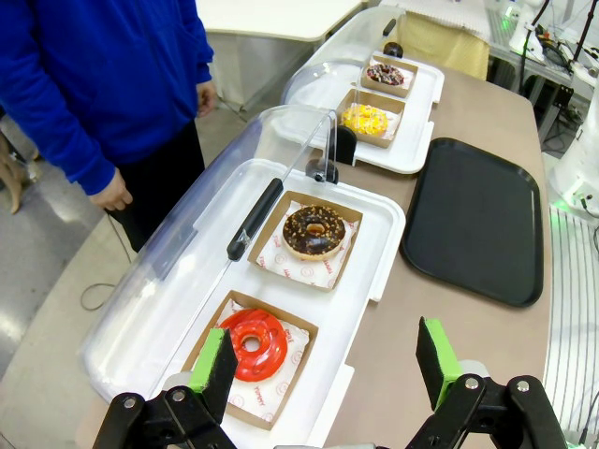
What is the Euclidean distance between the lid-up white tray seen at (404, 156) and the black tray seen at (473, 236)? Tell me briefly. roughly 20.6 cm
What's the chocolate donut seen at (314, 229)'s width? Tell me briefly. Close to 9.2 cm.
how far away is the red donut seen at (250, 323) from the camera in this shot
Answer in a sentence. The red donut seen at (250, 323) sits about 41.1 cm away.
